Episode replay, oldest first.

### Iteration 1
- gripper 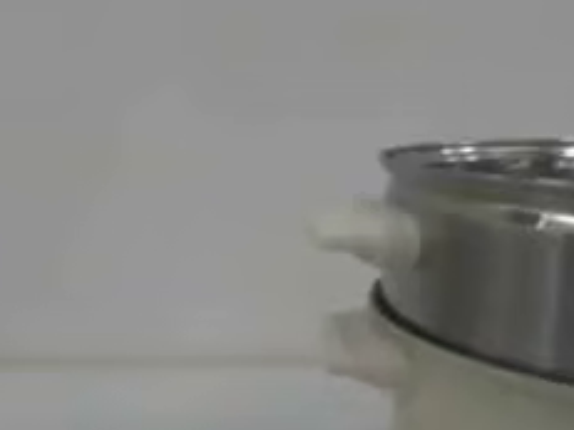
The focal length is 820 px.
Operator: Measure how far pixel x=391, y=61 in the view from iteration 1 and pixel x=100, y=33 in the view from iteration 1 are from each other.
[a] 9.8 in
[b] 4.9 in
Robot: a

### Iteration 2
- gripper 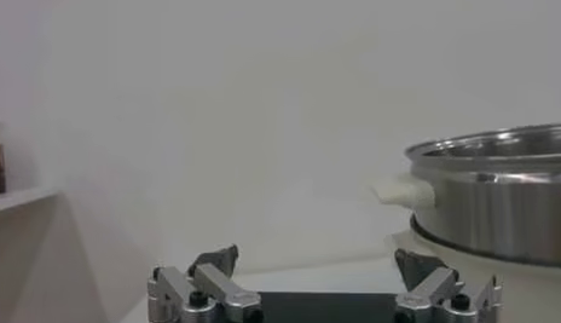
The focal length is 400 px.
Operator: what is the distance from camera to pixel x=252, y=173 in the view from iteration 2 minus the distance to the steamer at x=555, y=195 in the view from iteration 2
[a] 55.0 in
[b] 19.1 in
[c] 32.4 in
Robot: b
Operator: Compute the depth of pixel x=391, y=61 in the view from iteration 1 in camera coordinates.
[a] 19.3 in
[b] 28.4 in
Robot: b
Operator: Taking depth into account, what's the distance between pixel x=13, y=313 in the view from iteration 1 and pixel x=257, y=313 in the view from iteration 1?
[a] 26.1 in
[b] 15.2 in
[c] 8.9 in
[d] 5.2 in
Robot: c
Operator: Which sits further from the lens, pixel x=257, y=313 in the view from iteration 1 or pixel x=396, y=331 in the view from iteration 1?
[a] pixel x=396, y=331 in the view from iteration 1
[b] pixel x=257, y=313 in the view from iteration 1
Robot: b
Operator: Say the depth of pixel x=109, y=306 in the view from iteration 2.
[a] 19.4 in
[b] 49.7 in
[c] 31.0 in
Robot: c
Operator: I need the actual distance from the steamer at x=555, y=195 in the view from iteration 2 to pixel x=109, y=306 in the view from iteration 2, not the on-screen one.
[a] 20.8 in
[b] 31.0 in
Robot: b
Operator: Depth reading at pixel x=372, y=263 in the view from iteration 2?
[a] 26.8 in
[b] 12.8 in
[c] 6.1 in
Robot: a
